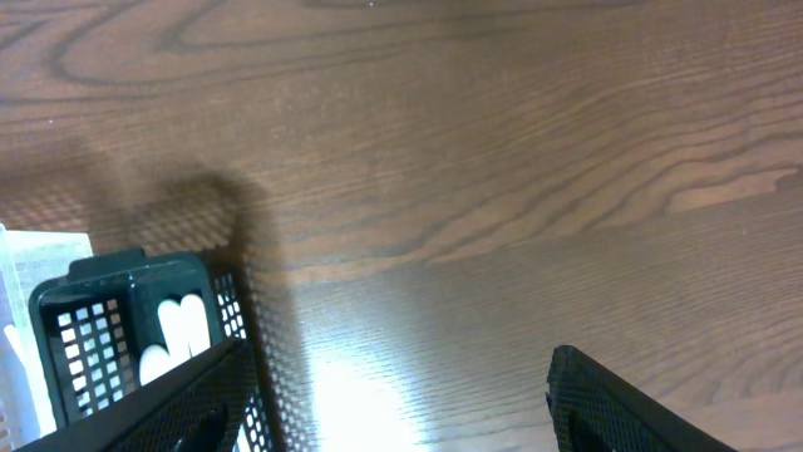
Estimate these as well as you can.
the black basket located at (93, 306) along-axis offset from the fingertips:
19.7 cm
gripper lateral delta to the black basket located at (93, 306):
left: 24.9 cm
